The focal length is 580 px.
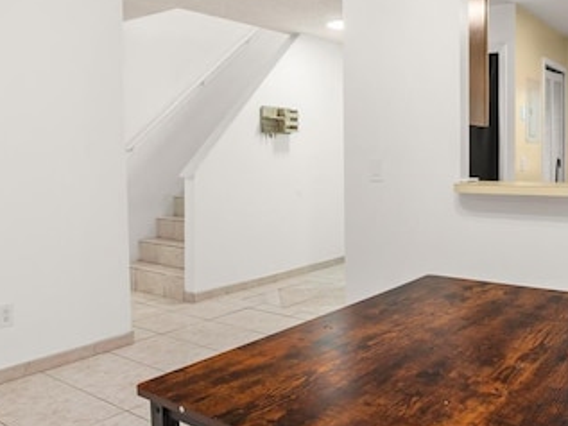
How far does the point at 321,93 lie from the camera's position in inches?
225

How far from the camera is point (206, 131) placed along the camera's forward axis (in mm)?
6088

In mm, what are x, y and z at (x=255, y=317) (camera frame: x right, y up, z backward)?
(-185, -733, -4294)

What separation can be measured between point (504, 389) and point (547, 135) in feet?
16.1

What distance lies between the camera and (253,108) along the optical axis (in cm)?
509

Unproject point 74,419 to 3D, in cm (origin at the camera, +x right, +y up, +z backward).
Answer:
(-91, -90, -281)

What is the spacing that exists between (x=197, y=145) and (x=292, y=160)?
3.66ft

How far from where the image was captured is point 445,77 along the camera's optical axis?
274 centimetres

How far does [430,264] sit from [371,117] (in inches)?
32.6

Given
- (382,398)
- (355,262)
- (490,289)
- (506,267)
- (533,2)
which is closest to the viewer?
(382,398)

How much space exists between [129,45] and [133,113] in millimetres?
707

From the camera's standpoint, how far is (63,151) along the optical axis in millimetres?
3398

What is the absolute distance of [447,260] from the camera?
2.86 m

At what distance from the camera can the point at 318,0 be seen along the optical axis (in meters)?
4.24

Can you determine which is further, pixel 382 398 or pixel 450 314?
pixel 450 314

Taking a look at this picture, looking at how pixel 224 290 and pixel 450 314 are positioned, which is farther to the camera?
pixel 224 290

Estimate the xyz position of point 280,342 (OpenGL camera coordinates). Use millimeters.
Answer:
(-2, -308, -1448)

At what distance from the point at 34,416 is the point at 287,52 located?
12.0 feet

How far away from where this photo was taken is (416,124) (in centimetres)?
288

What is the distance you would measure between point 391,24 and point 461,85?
0.51 m

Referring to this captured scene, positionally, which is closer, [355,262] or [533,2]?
[355,262]

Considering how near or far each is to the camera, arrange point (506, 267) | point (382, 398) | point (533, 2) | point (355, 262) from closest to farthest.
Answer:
point (382, 398) < point (506, 267) < point (355, 262) < point (533, 2)

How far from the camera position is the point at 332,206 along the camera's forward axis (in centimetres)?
595
